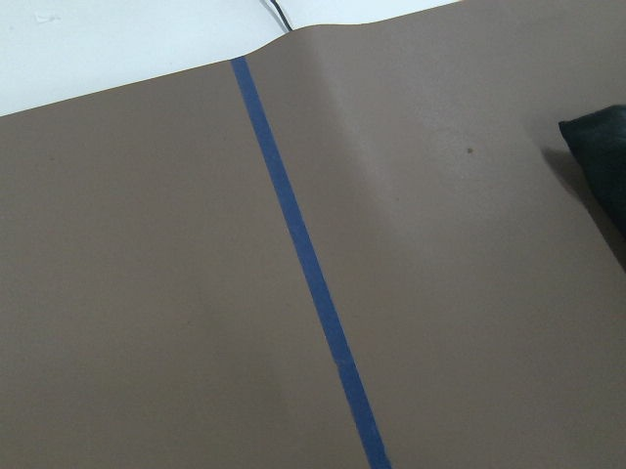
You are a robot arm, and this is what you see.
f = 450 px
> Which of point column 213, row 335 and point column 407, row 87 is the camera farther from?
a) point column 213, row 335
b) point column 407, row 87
b)
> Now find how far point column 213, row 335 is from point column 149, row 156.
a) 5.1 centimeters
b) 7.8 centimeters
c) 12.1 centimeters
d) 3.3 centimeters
c)
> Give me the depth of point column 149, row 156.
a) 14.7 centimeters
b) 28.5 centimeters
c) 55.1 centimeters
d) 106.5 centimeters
b)
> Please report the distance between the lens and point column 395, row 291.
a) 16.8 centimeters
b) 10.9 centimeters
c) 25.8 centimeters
c)
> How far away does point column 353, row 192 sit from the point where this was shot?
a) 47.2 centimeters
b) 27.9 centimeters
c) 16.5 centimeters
b)
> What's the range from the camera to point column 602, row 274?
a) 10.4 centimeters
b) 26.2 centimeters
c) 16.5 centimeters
b)
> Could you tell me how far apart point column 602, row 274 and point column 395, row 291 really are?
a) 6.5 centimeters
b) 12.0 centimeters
b)
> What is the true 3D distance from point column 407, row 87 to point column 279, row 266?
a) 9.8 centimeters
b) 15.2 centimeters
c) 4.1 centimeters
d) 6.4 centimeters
b)
